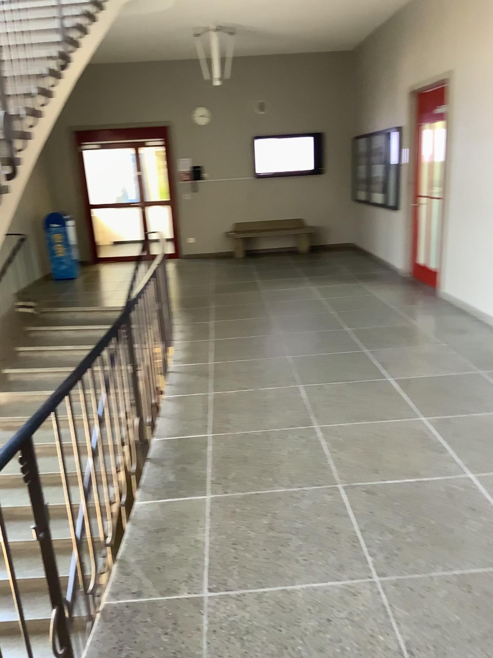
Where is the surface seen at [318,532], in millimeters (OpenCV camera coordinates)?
(332, 956, 2486)

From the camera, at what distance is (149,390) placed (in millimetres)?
3430

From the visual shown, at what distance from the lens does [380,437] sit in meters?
3.29

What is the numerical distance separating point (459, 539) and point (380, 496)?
43 cm

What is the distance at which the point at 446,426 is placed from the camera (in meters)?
3.38

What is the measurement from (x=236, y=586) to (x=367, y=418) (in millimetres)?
1619

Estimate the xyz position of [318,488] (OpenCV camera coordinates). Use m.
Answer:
(0.38, 0.86, 2.82)

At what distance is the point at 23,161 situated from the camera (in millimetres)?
3432

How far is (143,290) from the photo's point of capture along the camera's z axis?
12.5 ft

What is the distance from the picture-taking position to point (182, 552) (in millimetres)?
2412

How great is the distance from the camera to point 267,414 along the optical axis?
3705mm

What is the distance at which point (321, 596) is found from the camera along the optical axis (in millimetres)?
2119

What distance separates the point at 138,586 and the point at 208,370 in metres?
2.40

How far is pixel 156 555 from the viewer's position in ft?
7.89

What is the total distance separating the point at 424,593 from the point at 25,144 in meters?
3.31

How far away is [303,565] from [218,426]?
1.39 m

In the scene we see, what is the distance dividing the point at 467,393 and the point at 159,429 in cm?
215

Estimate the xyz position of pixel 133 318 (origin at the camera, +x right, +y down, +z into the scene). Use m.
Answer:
(-0.72, -0.02, 3.51)
